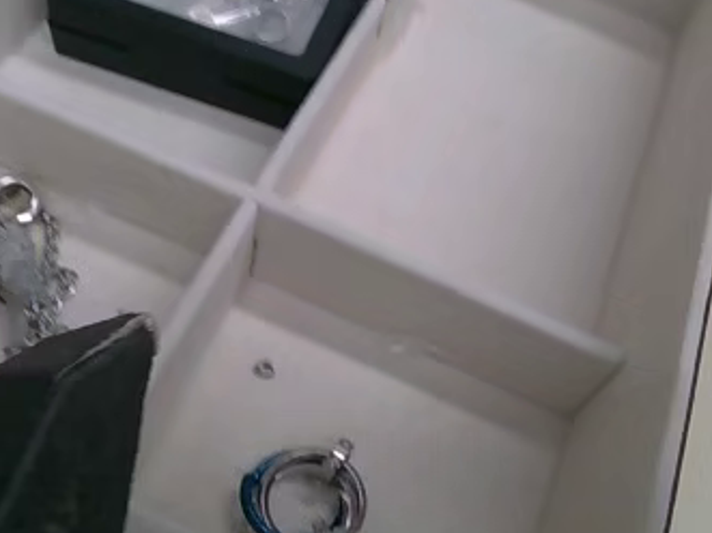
Where along the depth axis is the point at (362, 278), counting from the camera, in meters? Just the number.
Answer:
0.168
how far apart the point at (497, 93) and the point at (698, 13)
(Unit: meters) Just the number.
Answer:
0.068
In the actual world, the point at (87, 54) is how far from the point at (362, 278), in meters? Just the number.
Answer:
0.093
what is distance of the point at (497, 93) to the camera
(Unit: meters) Just the number.
Answer:
0.230
Find the distance between the point at (467, 282) and the camera. (Unit: meters) Just the number.
Answer:
0.162
